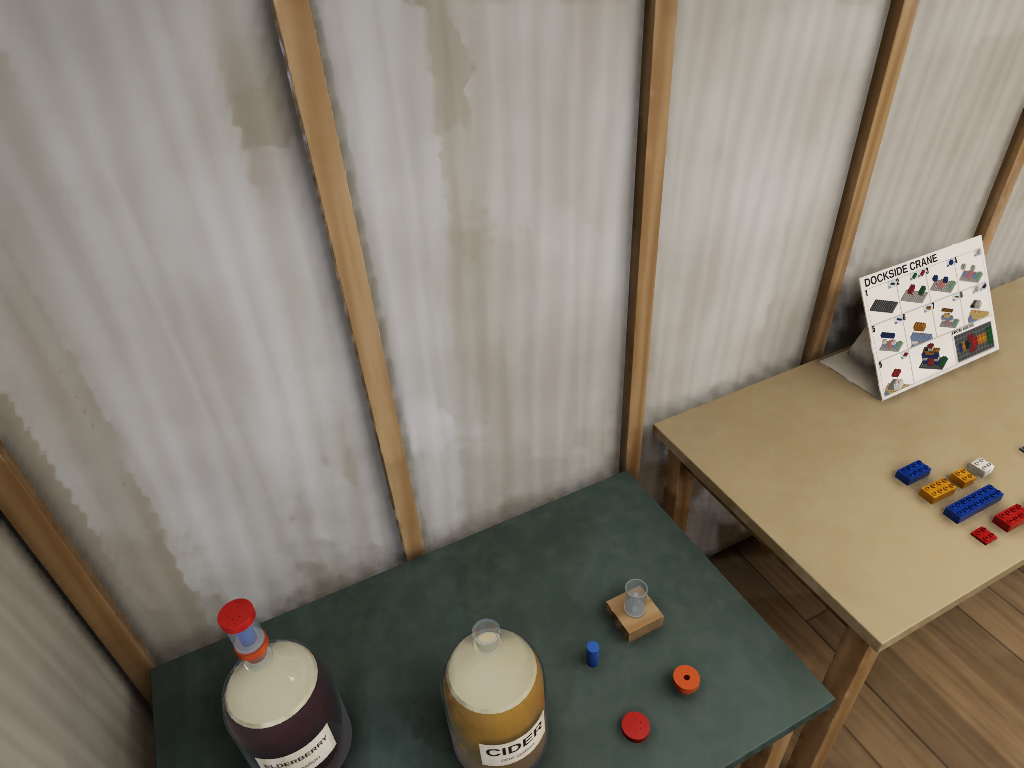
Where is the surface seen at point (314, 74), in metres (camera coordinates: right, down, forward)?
(-0.261, -0.408, 0.891)

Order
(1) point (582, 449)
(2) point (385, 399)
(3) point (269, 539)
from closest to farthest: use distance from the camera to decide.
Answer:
(2) point (385, 399), (3) point (269, 539), (1) point (582, 449)

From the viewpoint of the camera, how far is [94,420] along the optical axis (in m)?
1.04

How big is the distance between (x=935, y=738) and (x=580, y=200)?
5.323 feet

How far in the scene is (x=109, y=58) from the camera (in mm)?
810

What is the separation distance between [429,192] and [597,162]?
31.6 centimetres

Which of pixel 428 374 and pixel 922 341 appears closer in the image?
pixel 428 374

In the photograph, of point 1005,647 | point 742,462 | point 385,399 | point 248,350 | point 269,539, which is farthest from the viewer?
point 1005,647

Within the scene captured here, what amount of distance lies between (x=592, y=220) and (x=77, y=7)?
81.9 cm

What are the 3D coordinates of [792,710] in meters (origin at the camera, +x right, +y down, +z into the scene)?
(0.488, 0.568, 1.174)

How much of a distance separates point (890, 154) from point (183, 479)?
5.327ft

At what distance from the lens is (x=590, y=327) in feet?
4.60

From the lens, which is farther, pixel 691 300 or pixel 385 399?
pixel 691 300

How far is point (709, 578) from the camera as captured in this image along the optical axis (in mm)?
1396

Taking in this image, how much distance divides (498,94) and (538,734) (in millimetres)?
1005

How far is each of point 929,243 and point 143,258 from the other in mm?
1842

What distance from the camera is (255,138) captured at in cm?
92.8

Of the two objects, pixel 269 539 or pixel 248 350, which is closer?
pixel 248 350

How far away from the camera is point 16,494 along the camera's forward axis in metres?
1.01

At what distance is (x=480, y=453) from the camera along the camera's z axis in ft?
4.78

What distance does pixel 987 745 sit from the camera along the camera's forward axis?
1685 millimetres

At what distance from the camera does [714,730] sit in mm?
1155

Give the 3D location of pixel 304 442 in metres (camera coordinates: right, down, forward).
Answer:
(-0.379, 0.107, 1.235)
